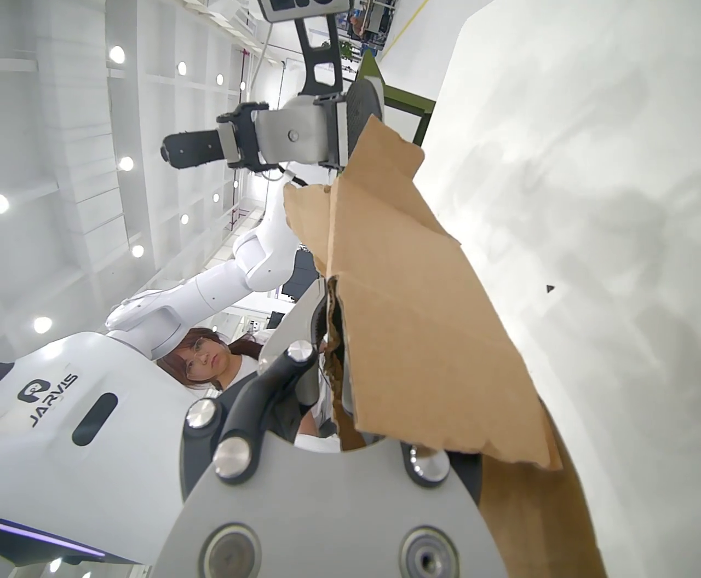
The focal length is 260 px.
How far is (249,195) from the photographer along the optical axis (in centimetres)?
616.5

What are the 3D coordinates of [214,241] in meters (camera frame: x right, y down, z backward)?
(-3.065, -0.707, -5.965)

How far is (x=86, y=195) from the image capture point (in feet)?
10.875

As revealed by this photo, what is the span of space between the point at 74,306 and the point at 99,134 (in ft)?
8.007

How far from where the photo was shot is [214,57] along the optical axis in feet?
15.219

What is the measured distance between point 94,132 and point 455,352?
5029mm

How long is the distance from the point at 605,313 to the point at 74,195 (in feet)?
16.160

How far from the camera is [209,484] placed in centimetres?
5.1

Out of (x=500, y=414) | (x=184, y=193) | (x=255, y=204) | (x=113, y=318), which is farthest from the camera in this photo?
(x=255, y=204)

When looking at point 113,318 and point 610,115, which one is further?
point 113,318

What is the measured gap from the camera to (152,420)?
13.20 inches

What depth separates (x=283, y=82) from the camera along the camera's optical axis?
5.217 m

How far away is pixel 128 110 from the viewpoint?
138.45 inches

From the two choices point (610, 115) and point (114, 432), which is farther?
point (114, 432)

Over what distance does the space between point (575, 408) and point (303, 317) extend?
223mm

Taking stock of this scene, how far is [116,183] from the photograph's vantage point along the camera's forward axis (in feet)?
12.135

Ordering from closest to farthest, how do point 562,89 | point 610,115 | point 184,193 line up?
point 610,115, point 562,89, point 184,193

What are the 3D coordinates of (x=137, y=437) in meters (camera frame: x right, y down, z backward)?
(-0.272, 0.216, -0.312)

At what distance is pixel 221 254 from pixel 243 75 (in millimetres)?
3892

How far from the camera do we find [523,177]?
10.83 inches

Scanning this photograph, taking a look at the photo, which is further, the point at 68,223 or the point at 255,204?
the point at 255,204

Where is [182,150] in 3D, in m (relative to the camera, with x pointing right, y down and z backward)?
(-0.104, -0.076, -0.159)

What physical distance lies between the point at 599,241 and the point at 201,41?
20.634 ft
